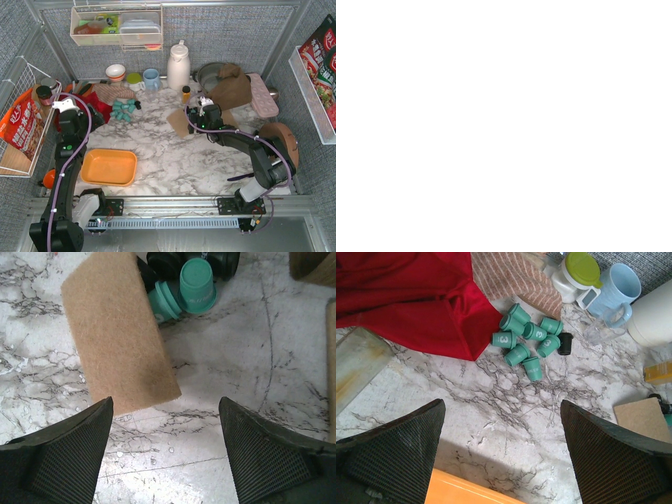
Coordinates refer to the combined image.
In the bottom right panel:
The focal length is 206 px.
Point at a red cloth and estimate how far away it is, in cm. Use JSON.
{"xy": [415, 299], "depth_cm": 34.0}
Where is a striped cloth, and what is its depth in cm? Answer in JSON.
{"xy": [509, 275], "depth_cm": 39.4}
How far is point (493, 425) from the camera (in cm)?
35.8
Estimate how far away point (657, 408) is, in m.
0.446
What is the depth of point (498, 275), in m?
0.397
